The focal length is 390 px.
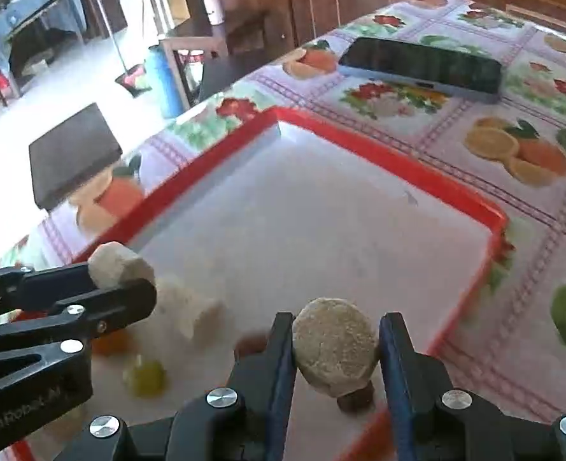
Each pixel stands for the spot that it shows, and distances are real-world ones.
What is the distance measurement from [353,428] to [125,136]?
188.1 cm

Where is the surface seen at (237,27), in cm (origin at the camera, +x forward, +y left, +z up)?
(124.3, 17.6, 70.5)

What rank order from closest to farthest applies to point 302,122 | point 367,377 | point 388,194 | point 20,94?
point 367,377
point 388,194
point 302,122
point 20,94

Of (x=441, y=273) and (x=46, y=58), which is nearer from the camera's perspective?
(x=441, y=273)

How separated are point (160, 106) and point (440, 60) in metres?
1.638

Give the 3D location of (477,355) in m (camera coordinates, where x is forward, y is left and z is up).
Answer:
(0.180, -0.101, -0.067)

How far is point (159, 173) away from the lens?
0.311 meters

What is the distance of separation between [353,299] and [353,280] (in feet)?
0.040

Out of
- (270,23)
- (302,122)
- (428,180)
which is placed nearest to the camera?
(428,180)

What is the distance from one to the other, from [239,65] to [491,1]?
0.775 metres

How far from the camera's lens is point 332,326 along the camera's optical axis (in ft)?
0.350

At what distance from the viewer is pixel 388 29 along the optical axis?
0.419 m

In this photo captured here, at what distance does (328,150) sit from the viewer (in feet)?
0.935

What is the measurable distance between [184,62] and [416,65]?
1358 millimetres

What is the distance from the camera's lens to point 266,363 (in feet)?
0.306

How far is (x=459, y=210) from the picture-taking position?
0.224m

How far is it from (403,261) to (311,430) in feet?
0.363

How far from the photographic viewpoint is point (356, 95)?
34.3 cm

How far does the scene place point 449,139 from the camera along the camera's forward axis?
0.942 ft

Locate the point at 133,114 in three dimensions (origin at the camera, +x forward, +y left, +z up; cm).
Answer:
(189.8, 80.0, 59.7)

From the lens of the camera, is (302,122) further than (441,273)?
Yes

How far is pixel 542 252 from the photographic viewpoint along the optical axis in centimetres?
20.7
